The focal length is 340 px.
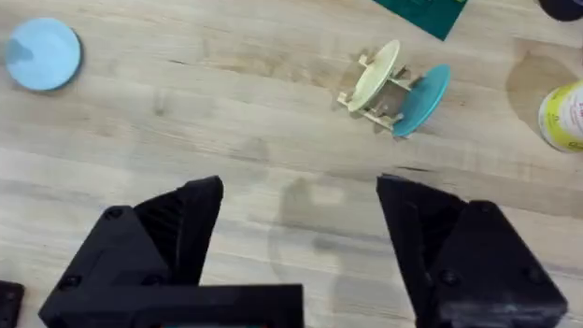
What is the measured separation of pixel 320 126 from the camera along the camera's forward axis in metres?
0.535

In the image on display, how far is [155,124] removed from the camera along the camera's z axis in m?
0.537

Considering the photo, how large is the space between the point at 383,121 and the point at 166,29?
0.372 m

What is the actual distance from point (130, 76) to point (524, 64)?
24.73 inches

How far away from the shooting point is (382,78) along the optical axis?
42.1 cm

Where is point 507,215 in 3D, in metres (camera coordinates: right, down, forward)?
(0.335, 0.080, 0.525)

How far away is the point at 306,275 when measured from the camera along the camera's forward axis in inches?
20.53

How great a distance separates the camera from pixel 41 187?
0.533 m

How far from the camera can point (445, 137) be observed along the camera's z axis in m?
0.532

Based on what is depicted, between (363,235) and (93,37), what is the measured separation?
1.728 feet

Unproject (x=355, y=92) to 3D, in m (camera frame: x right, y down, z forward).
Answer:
(0.098, -0.109, 0.520)

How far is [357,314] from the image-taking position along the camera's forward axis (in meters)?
0.517

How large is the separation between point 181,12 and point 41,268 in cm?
45.0

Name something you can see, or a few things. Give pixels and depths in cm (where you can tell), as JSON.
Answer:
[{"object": "blue plate", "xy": [44, 53], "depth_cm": 54.2}, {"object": "rack", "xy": [382, 97]}]

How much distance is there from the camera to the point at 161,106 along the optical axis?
0.538 m
